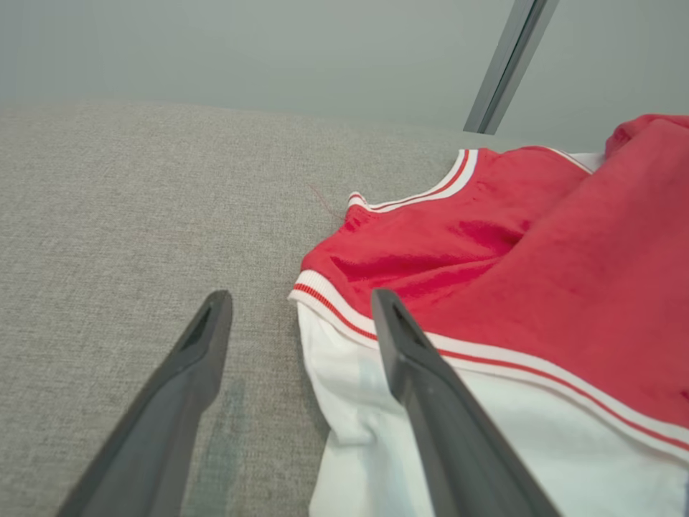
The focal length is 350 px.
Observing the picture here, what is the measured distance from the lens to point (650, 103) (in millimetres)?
659

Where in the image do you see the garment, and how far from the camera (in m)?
(569,273), 0.182 m

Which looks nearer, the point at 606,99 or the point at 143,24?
the point at 143,24

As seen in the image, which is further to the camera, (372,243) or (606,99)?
(606,99)

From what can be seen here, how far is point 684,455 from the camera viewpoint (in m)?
0.131

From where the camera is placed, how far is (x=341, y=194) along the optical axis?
0.235 meters

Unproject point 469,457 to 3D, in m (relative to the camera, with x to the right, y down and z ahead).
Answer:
(0.022, 0.035, 0.061)

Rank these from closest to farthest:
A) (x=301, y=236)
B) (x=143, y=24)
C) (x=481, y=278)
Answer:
1. (x=481, y=278)
2. (x=301, y=236)
3. (x=143, y=24)

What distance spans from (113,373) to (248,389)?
0.053m

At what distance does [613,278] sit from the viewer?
0.189 meters

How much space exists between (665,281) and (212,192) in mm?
256

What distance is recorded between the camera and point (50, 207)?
0.614 ft

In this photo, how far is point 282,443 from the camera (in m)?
0.120

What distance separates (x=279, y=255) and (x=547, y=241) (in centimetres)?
13.8

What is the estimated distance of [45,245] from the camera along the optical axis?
16.6cm

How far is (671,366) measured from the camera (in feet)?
0.523

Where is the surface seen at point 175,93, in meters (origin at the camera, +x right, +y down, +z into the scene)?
(-0.294, -0.288, 0.596)

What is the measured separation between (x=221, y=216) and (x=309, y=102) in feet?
1.623
